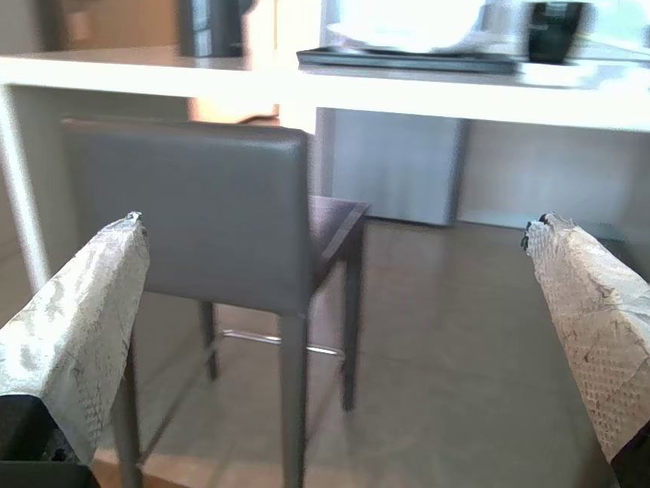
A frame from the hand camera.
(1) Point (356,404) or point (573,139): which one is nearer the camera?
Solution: point (356,404)
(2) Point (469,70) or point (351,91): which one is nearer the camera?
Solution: point (351,91)
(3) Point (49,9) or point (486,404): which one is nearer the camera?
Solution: point (486,404)
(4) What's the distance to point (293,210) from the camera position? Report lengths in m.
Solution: 0.60
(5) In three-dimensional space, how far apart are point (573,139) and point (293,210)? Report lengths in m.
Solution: 1.94
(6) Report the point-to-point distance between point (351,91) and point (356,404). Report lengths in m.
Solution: 0.89
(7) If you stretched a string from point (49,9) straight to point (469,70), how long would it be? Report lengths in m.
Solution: 2.17
